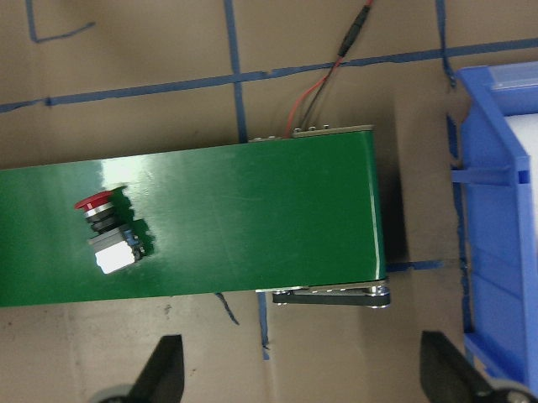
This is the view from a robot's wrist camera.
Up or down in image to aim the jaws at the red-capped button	up
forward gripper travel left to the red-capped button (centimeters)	24
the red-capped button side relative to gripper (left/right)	left
